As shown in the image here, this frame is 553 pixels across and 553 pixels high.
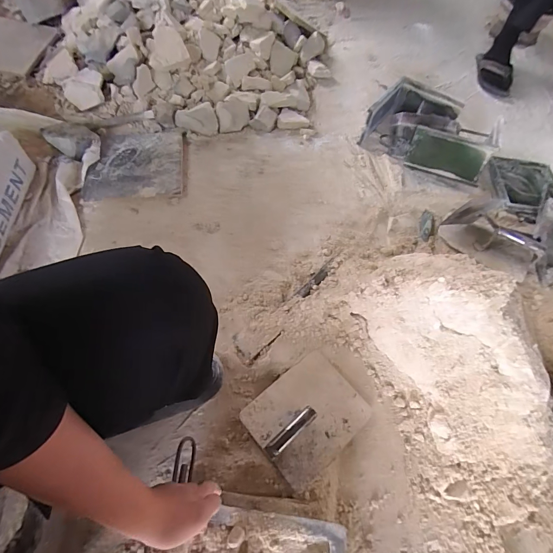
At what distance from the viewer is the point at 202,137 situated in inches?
37.38

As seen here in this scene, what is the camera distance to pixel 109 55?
95.8cm

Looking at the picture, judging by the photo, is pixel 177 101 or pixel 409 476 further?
pixel 177 101

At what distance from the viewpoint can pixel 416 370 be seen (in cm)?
63.1

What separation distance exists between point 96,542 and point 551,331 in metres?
0.978

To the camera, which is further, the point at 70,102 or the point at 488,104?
the point at 488,104

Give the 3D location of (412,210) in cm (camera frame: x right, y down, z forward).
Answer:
(36.2, -17.6, 87.3)

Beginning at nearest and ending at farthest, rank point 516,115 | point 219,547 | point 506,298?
1. point 219,547
2. point 506,298
3. point 516,115

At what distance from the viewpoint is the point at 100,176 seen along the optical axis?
0.841 metres

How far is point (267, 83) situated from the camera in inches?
40.00

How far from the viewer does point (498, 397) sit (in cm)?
55.7

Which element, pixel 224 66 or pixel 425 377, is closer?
pixel 425 377

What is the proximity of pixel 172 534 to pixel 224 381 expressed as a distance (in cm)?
31.5

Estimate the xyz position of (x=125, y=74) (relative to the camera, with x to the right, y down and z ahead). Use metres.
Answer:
(-0.437, -0.586, 0.948)

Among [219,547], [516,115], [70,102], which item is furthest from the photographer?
[516,115]

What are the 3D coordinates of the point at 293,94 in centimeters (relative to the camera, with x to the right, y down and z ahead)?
(5.4, -57.6, 103.3)

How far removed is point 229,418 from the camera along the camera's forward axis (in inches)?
24.01

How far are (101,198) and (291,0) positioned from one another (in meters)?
1.253

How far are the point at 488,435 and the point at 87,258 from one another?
2.209 feet

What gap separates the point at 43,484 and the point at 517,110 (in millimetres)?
1584

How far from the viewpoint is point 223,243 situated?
794 millimetres

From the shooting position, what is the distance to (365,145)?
1.006 m

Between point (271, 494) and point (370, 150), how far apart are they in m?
0.928
